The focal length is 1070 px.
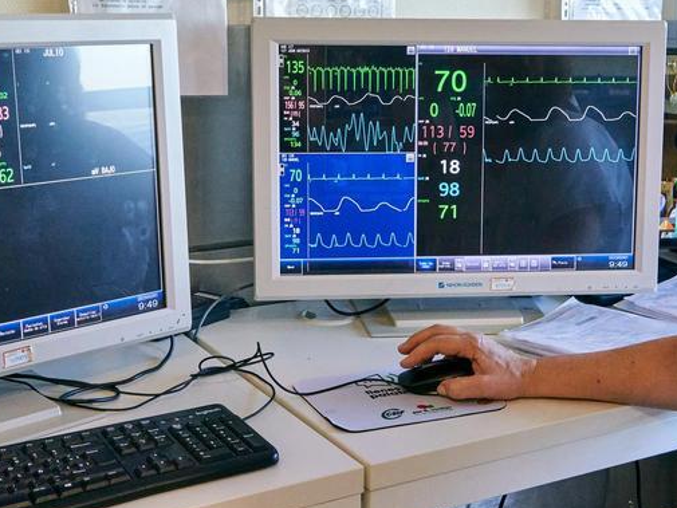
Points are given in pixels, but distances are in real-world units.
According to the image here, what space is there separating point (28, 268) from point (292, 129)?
0.46 metres

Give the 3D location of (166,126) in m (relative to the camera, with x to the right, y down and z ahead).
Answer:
(-0.21, -0.16, 1.33)

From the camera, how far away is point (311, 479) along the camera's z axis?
1.11m

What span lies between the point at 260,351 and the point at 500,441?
413 mm

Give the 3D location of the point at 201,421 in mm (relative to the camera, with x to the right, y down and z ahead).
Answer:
(-151, 186, 1203)

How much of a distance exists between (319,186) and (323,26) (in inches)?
9.1

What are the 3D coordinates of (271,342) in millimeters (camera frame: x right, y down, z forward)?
(-95, 127, 1548)

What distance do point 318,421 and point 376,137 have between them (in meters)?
0.47

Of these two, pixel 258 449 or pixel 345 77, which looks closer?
pixel 258 449

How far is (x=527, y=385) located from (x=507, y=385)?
27mm

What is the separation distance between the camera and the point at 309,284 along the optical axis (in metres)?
1.57

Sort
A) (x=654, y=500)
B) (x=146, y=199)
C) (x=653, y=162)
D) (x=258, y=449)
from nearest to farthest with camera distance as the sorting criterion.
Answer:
1. (x=258, y=449)
2. (x=146, y=199)
3. (x=653, y=162)
4. (x=654, y=500)

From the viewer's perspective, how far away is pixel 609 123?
1575 mm

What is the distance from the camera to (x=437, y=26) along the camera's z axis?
1511 millimetres

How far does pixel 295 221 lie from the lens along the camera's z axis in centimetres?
156

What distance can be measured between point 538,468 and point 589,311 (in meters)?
0.41

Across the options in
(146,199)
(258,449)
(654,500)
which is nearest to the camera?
(258,449)

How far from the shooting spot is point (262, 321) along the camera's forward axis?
1.65 meters

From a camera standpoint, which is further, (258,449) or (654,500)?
(654,500)

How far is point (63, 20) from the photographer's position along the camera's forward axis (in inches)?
48.0

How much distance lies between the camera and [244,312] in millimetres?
1686

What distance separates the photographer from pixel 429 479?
1.19 meters
